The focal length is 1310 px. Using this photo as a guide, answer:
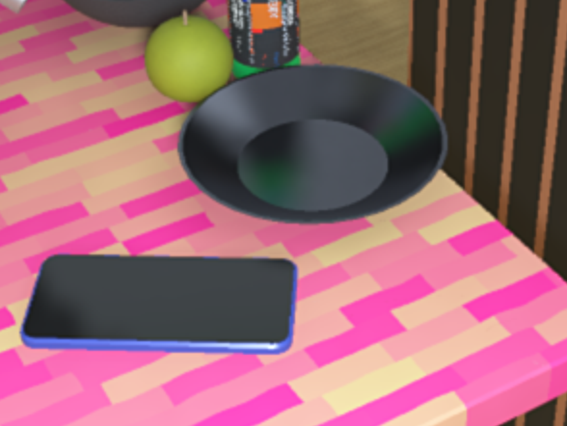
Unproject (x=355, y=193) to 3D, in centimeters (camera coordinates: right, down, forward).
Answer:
(4.6, -1.2, 84.0)

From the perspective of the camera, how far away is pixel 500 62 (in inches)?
50.09

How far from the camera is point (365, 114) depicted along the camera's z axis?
89.9 centimetres

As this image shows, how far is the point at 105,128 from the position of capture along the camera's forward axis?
0.911 metres

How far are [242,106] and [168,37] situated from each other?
0.070 metres

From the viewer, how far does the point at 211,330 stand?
743 millimetres

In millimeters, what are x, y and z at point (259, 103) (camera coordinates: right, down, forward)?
(-17, -76, 905)

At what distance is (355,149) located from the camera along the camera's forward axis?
2.875ft

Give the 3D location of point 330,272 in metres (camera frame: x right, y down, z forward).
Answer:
(0.028, 0.036, 0.789)

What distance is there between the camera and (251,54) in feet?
3.053

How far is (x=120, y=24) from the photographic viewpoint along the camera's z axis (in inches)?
38.80

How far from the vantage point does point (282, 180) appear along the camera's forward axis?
85.3 centimetres

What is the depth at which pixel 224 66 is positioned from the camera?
90.7 centimetres
